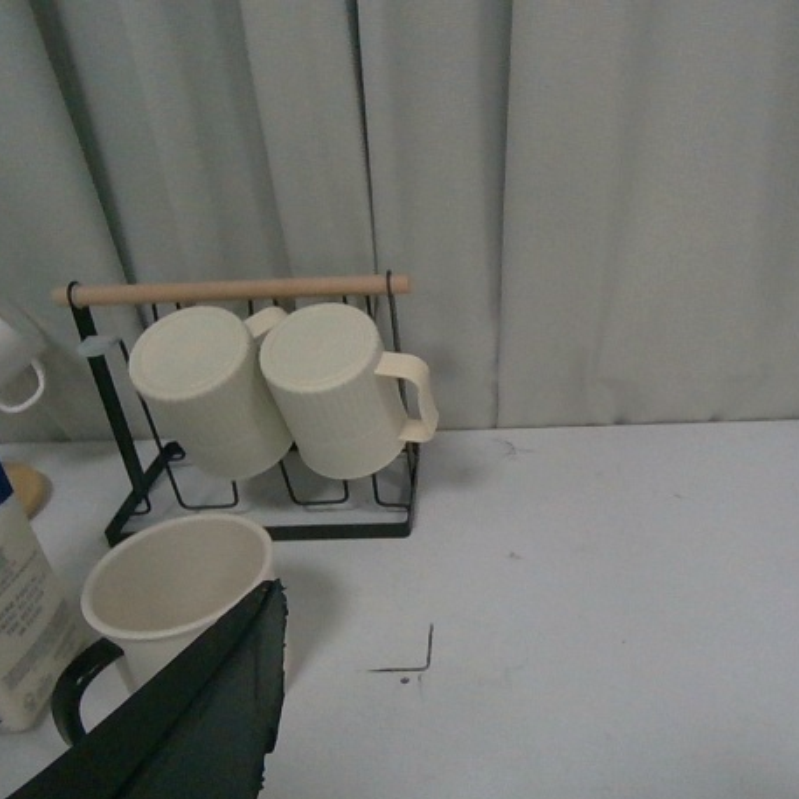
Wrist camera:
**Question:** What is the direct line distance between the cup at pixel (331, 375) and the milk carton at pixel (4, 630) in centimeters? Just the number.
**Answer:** 21.5

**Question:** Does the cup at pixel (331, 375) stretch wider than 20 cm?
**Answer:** no

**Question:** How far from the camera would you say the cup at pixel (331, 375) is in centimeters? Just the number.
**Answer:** 41.5

